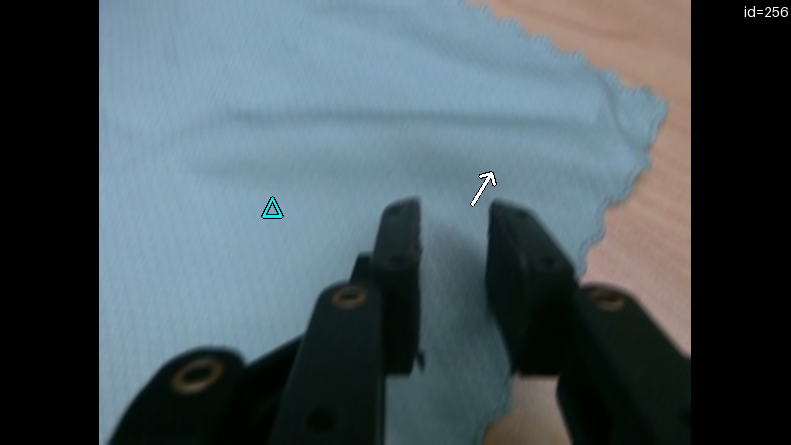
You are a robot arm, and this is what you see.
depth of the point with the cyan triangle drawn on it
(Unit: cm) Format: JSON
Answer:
{"estimate_cm": 12.1}
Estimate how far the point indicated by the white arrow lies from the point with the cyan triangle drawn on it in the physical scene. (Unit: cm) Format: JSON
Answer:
{"estimate_cm": 6.7}
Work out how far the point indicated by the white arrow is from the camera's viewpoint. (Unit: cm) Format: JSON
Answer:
{"estimate_cm": 12.3}
